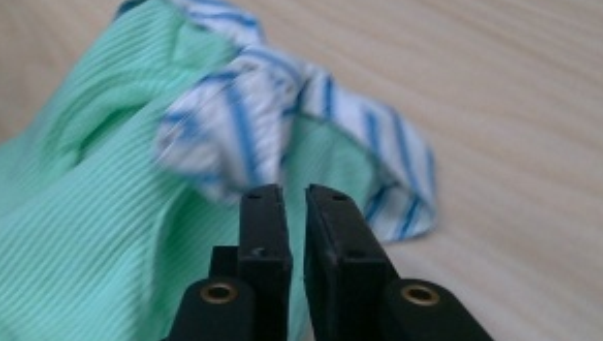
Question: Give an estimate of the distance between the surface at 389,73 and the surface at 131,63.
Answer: 10.6 centimetres

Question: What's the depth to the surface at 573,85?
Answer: 19.1 centimetres

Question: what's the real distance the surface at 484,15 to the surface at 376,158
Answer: 11.3 centimetres

